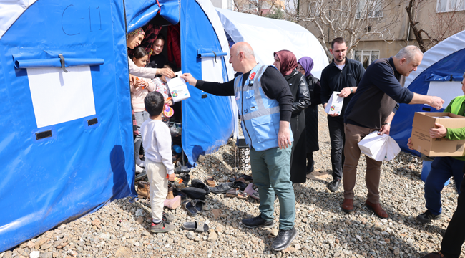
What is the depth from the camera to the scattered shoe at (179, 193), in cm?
368.6
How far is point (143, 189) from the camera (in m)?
3.599
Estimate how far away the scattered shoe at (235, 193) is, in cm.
380.7
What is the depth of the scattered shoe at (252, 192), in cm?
380.7
